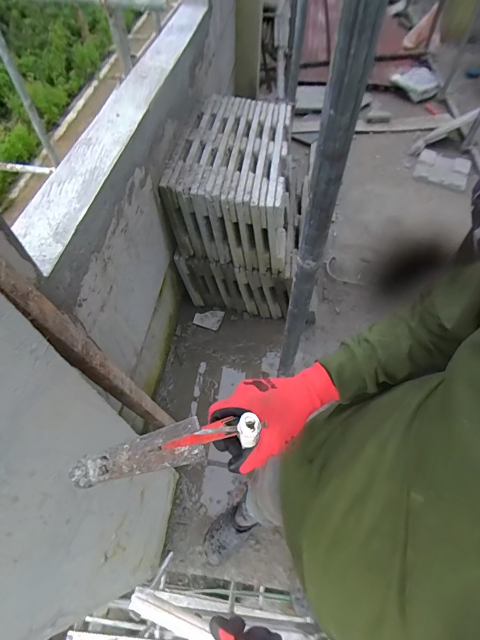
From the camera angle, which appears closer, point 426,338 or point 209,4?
point 426,338

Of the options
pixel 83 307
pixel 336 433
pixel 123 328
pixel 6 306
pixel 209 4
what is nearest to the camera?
pixel 6 306

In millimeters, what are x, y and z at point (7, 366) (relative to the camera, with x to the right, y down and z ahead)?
(-218, 44, 309)

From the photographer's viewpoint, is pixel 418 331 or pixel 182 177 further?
pixel 182 177

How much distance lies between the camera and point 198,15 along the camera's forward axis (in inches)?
68.25

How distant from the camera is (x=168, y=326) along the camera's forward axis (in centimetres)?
153.4

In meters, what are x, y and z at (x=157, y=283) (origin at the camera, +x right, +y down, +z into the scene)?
(-0.333, -0.145, 1.330)

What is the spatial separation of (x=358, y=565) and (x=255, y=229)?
44.87 inches

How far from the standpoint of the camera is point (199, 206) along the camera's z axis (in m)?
1.244

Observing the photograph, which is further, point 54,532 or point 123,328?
point 123,328

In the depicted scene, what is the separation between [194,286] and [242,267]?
0.294 m

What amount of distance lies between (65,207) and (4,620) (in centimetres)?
71.1

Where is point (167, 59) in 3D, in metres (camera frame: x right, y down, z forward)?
(-0.274, -0.983, 1.244)

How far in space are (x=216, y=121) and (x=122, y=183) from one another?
872mm

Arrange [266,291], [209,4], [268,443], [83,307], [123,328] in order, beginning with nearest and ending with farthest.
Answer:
[268,443] → [83,307] → [123,328] → [266,291] → [209,4]

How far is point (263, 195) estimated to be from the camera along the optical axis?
121.0 cm

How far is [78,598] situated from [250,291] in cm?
123.6

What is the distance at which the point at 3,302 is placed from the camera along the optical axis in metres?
0.299

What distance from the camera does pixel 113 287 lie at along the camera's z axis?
3.011ft

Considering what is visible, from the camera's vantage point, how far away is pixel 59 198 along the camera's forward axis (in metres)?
0.760

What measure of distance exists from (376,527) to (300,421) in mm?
131

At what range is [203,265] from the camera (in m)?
1.507

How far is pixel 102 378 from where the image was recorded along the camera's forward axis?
0.664 metres
